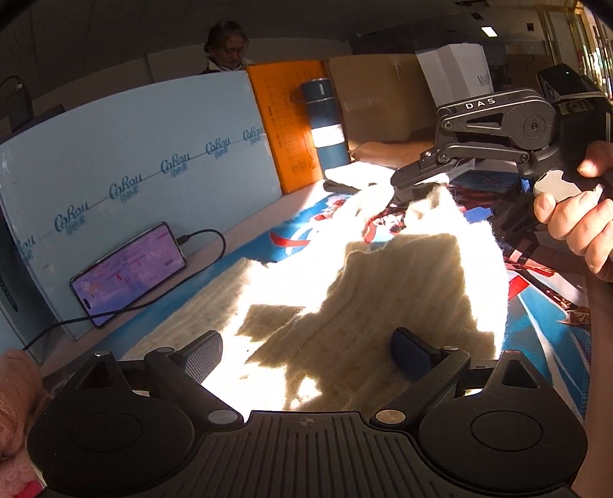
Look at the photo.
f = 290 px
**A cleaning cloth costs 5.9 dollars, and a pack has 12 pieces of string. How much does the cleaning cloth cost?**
The cleaning cloth costs 5.9 dollars.

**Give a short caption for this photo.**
Two grippers handling a cream cloth

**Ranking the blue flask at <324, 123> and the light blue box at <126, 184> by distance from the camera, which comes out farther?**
The blue flask.

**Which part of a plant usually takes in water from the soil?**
The roots

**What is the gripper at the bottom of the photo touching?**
A cream ribbed cloth

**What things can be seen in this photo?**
There is a cream ribbed cloth, a phone on a cable, a pale blue box, an orange box, a cardboard box, a dark blue cylinder, a printed mat, black grippers and a person in the background.

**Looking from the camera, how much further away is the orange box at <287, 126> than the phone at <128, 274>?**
218 mm.

